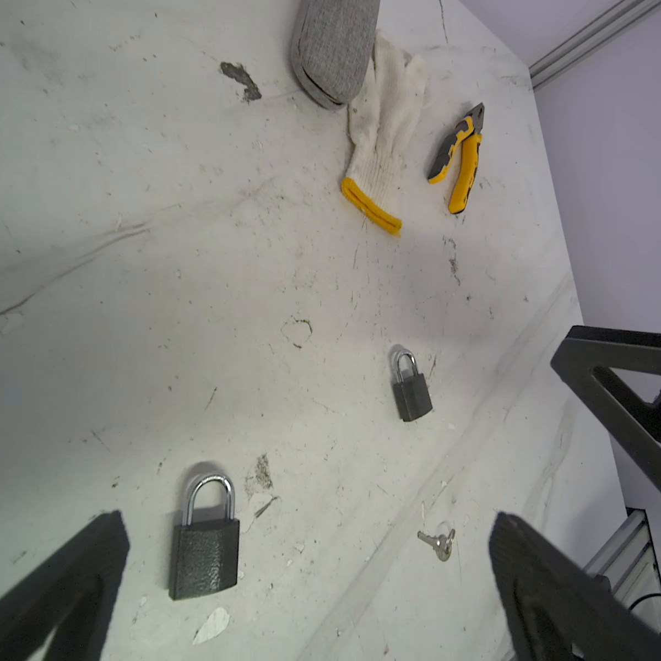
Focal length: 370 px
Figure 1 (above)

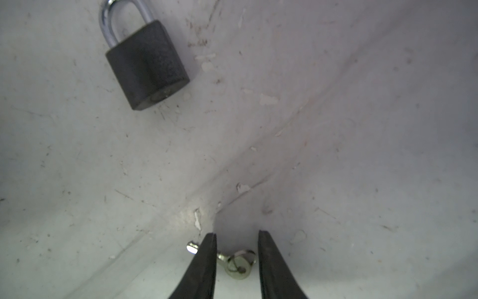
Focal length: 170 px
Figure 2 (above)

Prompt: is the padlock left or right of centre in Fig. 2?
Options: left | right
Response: left

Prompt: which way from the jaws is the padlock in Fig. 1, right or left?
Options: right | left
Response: left

